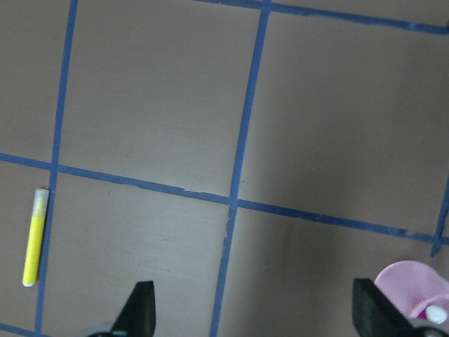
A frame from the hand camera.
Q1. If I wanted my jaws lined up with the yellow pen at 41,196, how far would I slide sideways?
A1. left 258 mm

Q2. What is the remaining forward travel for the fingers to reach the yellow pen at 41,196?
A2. 266 mm

